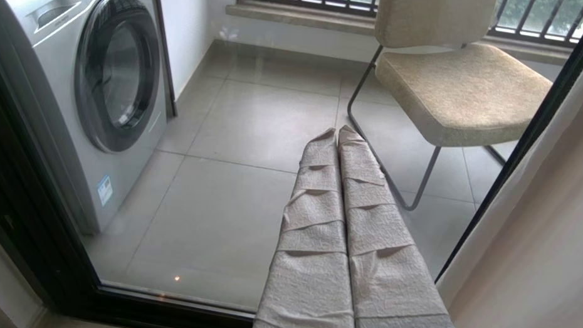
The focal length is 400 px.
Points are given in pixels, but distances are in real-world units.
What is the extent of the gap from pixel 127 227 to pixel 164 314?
385 mm

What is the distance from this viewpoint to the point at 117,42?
1.146m

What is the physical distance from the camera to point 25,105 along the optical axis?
35.29 inches

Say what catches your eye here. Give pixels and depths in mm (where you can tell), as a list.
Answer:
- glossy grey floor tiles (252,128)
- silver washing machine (82,65): 1006 mm

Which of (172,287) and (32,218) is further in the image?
(172,287)

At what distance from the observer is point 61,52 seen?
941 millimetres

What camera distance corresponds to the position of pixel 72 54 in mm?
976

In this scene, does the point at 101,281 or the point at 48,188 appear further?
the point at 101,281

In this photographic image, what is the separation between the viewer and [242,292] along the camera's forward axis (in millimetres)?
1232

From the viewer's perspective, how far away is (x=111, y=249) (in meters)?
1.308

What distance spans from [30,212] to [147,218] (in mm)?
514

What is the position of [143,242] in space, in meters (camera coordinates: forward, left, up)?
(1.332, 0.480, -0.258)

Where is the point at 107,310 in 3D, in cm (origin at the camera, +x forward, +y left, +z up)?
(111.9, 50.2, -40.3)

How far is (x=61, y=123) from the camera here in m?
0.985

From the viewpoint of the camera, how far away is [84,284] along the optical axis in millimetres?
1079

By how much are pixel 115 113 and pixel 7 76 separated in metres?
0.370

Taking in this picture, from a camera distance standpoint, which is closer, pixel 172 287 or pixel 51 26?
pixel 51 26

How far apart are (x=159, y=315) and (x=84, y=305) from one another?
0.680ft
